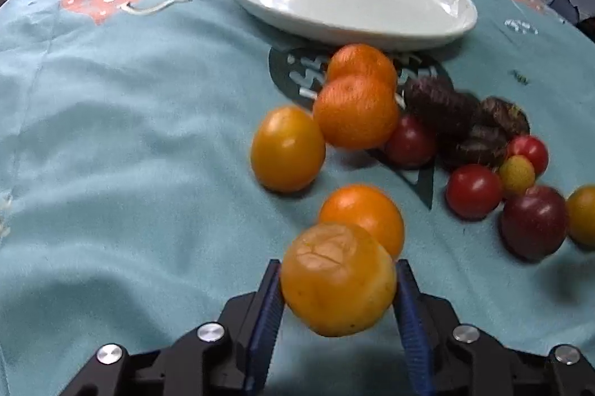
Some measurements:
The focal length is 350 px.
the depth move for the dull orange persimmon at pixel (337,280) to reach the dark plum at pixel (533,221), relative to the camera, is farther
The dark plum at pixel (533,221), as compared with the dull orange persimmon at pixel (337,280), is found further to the right in the image.
